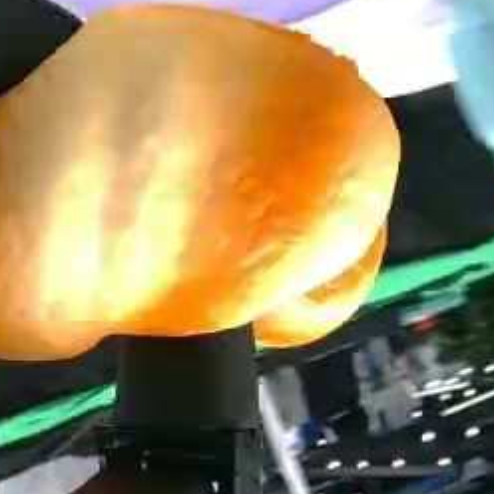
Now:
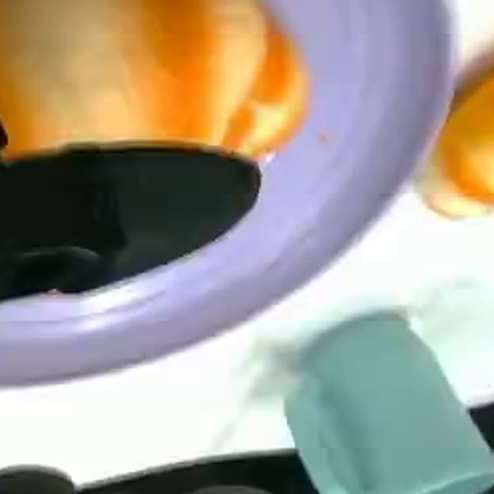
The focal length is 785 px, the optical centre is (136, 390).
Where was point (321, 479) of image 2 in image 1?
[480, 119]
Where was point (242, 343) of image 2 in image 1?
out of view
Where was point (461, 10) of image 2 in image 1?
out of view
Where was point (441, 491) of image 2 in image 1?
out of view
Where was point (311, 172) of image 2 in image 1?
out of view
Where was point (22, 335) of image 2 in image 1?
out of view
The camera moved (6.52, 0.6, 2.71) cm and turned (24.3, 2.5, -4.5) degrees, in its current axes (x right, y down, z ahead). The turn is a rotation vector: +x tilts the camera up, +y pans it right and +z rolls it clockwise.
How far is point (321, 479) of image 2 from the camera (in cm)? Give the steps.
Match in image 1: (480, 119)
Lens distortion: small
With the camera's turn undone = (480, 119) rotated by (-24.3, -2.5, 4.5) degrees = (432, 488)
Shift in x = 432 - 321 = 111 px
Pixels from centre = 432 - 136 = 296 px
Depth = (focal length · move right - pixels from centre · move ahead) / shift = (785 · 6.52 - 296 · 2.71) / 111 = (5118.2 - 802.16) / 111 = 4316.04 / 111 = 38.9 cm
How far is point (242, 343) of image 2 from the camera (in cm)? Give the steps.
Match in image 1: out of view, so can't triangulate
Depth by eye ≈ 39.3 cm
